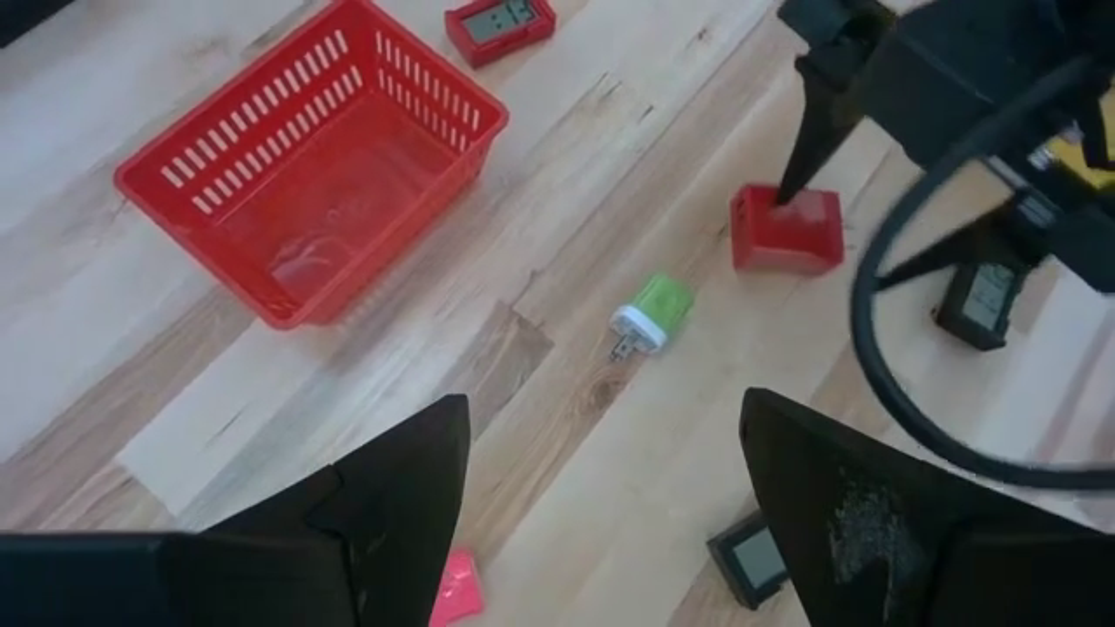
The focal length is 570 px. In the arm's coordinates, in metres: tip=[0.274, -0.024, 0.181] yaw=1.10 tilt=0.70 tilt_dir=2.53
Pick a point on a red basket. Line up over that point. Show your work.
Red basket: at (314, 161)
Spot straight below the gripper: (537, 480)
Error right in the picture ≈ -0.135 m
Error up in the picture ≈ 0.176 m
Picture right, in the arm's axes = (cos(yaw), sin(yaw)) = (cos(1.10), sin(1.10)) = (0.454, 0.891)
Picture up, in the arm's axes = (-sin(yaw), cos(yaw)) = (-0.891, 0.454)
Move = error right × picture right + error up × picture up = -0.135 × (0.454, 0.891) + 0.176 × (-0.891, 0.454) = (-0.218, -0.040) m
New position = tip + move = (0.274, -0.024) + (-0.218, -0.040) = (0.056, -0.064) m
Length of the move = √((-0.218)² + (-0.040)²) = 0.222 m
Already lined up (within 0.02 m)? 0.222 ≥ 0.02, so no
